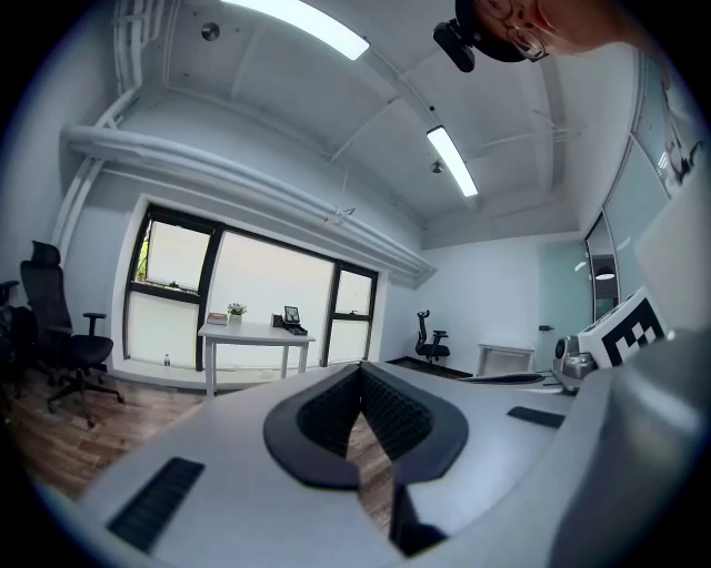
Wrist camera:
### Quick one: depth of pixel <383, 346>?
115.6 inches.

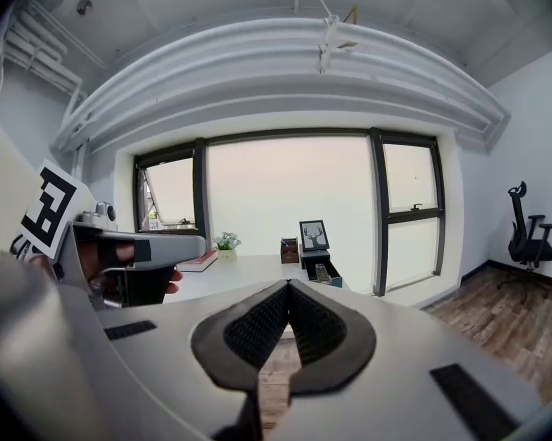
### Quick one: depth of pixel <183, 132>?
42.2 inches.

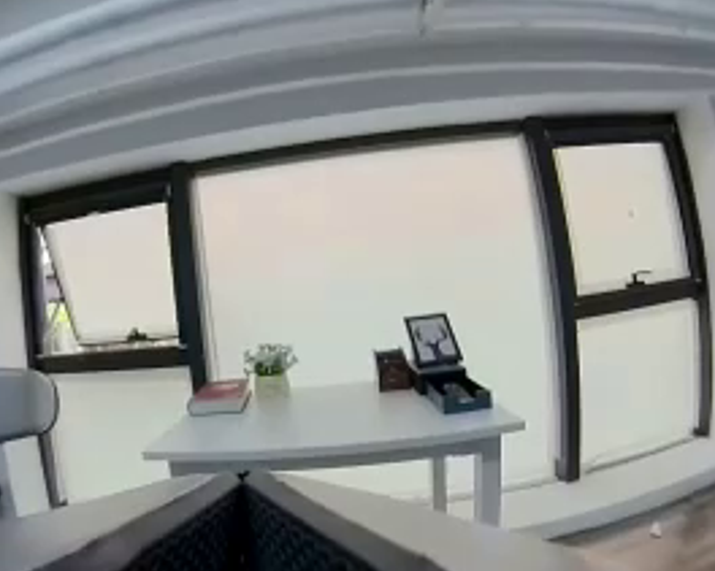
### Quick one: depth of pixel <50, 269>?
67.3 inches.

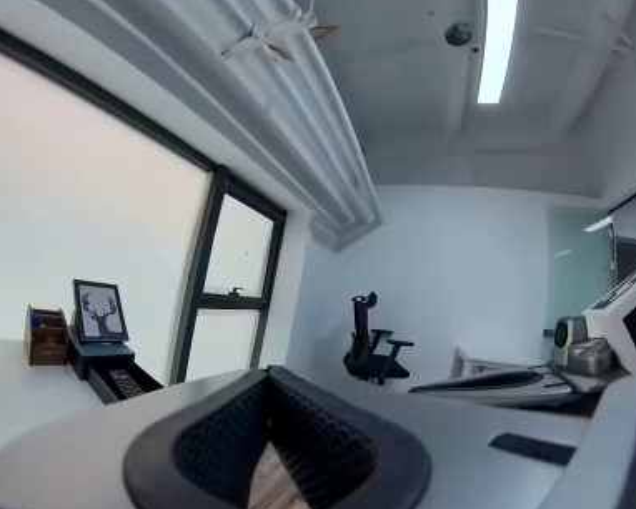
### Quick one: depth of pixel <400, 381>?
103.3 inches.

